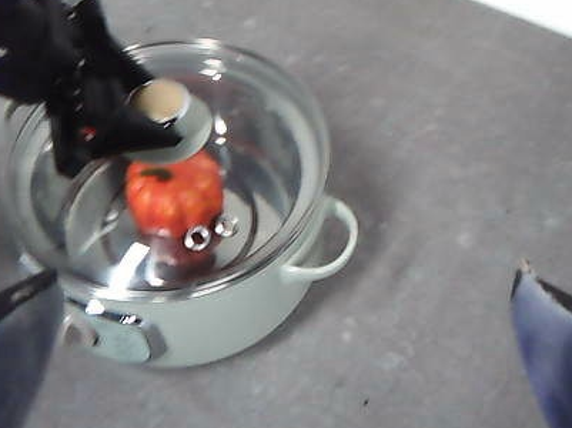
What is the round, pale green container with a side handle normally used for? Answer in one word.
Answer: Cooking
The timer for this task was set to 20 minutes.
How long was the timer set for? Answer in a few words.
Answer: 20 minutes
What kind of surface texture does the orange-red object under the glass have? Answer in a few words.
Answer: Ribbed, with rounded segments
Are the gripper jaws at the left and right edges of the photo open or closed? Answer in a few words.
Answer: Open, spread wide apart
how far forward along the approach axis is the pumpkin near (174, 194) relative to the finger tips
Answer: 34.8 cm
